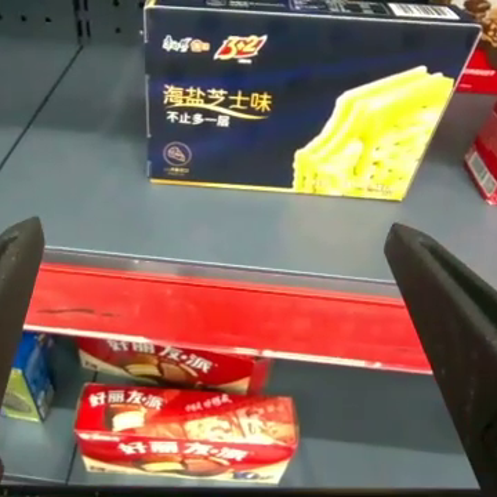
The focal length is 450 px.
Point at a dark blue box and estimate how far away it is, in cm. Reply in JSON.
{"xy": [307, 95], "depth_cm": 24.0}
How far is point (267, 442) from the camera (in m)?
0.487
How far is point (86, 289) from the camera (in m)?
0.243
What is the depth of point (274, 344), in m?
0.247
